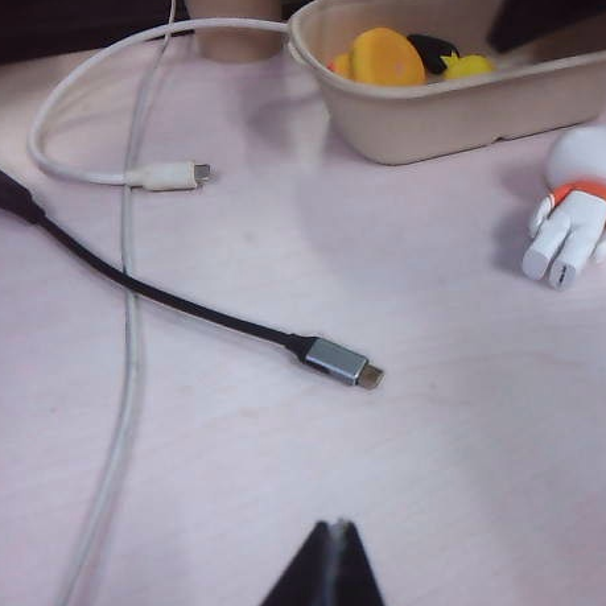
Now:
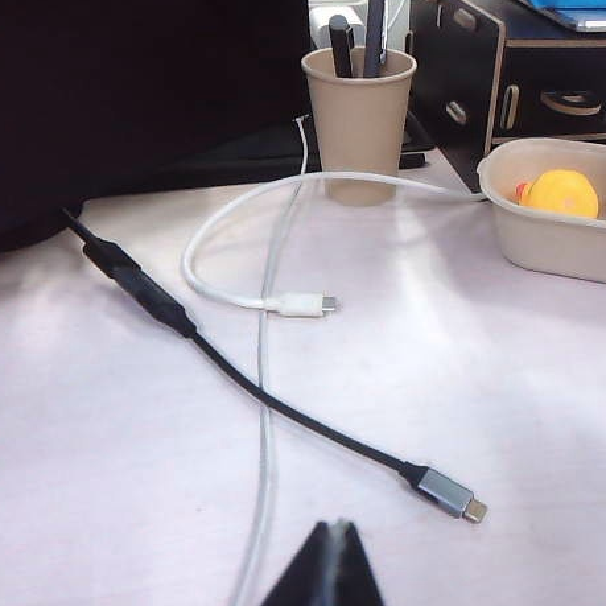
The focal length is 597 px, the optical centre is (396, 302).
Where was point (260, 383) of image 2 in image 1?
[124, 266]
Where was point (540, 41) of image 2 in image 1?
out of view
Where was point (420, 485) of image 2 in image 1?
[308, 356]
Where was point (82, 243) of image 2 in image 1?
out of view
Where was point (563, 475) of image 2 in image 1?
[464, 330]
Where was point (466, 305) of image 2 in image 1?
[362, 163]
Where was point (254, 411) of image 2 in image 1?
[117, 297]
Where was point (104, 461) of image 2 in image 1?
out of view
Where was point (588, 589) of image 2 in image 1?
[487, 440]
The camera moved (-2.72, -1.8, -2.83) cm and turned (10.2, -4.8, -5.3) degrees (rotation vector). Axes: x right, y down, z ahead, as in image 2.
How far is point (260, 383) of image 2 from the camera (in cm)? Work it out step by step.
In image 1: (124, 266)
Lens distortion: small
With the camera's turn undone = (124, 266) rotated by (-10.2, 4.8, 5.3) degrees = (181, 350)
Shift in x = 181 - 260 = -79 px
Pixels from centre = 181 - 396 = -215 px
Depth = (focal length * move right - pixels from centre * move ahead) / shift = (597 * (-2.72) - (-215) * (-2.83)) / (-79) = (-1623.84 - 608.45) / (-79) = -2232.29 / (-79) = 28.3 cm
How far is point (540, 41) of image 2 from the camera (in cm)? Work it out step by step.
In image 1: out of view, so can't triangulate
Depth by eye ≈ 38.6 cm
